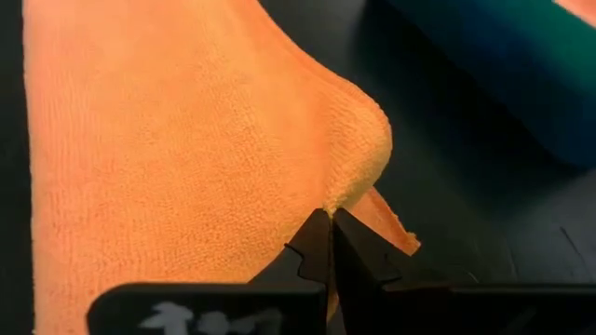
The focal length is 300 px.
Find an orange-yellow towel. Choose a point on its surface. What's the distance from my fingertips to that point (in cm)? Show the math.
Where the fingertips would meet: pixel (328, 220), depth ~ 10.9 cm
Orange-yellow towel: pixel (203, 135), depth ~ 15.4 cm
Forward = object depth - fingertip depth = 15.4 - 10.9 = 4.5 cm
Right of the fingertips ~ -5.9 cm
Down from the fingertips ~ -3.6 cm
Straight-line distance = sqrt(forward**2 + right**2 + down**2) = sqrt(4.5**2 + (-5.9)**2 + (-3.6)**2) = 8.2 cm
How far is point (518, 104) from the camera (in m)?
0.198
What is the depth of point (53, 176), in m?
0.132
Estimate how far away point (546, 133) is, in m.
0.189
